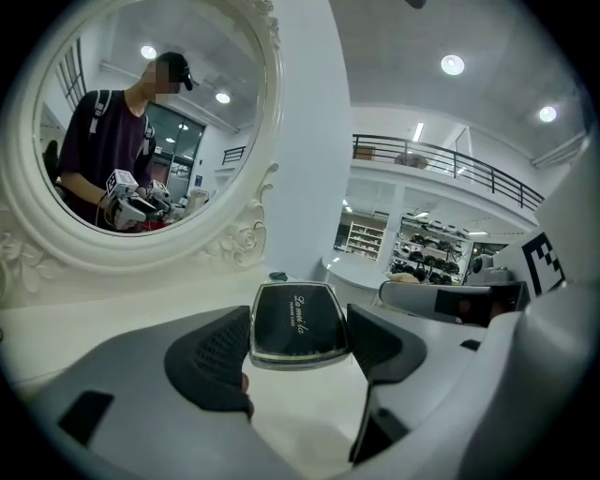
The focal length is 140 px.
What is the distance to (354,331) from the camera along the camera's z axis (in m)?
0.07

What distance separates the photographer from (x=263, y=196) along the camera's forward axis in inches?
15.18

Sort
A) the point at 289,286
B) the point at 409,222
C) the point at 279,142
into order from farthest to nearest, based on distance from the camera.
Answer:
1. the point at 409,222
2. the point at 279,142
3. the point at 289,286

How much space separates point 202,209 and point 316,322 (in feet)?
0.99

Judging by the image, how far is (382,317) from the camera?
0.207 feet

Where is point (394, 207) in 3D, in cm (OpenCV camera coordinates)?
(224.3, -71.8, 294.3)

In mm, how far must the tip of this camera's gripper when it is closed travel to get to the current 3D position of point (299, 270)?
802

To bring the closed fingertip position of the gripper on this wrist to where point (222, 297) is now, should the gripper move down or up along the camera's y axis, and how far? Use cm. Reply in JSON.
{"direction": "down", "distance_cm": 6.4}

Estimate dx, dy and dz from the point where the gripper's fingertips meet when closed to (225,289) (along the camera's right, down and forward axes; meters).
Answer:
(-0.169, 0.059, 0.173)

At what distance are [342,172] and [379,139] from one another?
3.19m

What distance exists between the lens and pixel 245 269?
387mm

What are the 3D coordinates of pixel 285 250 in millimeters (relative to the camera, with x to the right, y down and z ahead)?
(-62, 60, 667)

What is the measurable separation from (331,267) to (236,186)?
36.25 inches

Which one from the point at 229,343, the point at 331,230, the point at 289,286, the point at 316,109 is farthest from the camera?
the point at 331,230

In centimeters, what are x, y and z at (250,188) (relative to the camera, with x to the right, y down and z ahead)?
(-11.7, -12.0, 32.7)

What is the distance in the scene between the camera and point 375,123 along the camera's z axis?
10.238 feet

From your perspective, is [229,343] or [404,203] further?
[404,203]

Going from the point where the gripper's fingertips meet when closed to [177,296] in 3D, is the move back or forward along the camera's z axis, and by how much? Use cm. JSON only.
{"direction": "forward", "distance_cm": 9.6}

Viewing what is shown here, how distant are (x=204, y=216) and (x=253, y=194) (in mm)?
134

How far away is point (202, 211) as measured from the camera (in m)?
0.26

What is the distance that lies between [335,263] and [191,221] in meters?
1.12

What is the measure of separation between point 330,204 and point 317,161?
0.50 meters

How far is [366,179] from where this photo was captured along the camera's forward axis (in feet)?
10.22

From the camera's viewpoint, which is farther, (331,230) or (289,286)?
(331,230)

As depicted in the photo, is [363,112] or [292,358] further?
[363,112]

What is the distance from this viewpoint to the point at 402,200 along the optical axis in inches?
111.52

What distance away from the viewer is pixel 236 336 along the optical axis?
67 mm
